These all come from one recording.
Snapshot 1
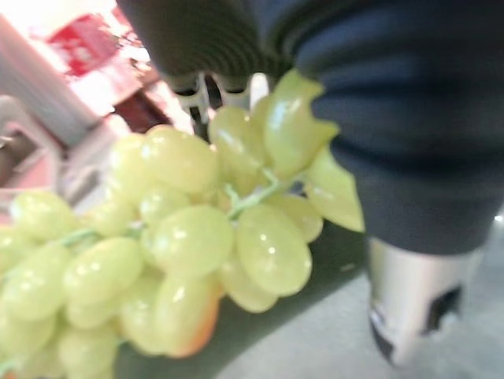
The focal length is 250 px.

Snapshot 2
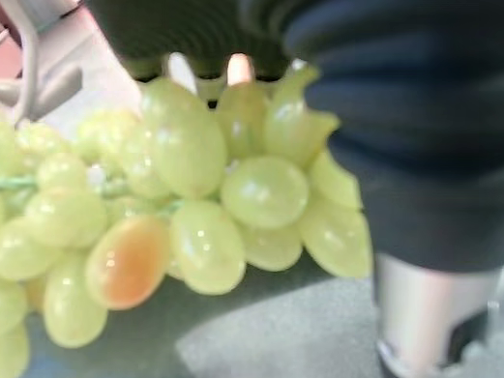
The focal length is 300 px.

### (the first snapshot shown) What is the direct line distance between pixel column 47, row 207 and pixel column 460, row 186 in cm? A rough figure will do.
16 cm

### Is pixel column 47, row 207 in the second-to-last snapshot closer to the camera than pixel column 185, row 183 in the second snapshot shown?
No

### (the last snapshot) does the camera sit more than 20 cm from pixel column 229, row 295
No

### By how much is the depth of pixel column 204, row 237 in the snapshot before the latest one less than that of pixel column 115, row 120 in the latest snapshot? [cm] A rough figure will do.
3 cm

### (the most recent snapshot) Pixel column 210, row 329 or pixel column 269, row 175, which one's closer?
Pixel column 269, row 175

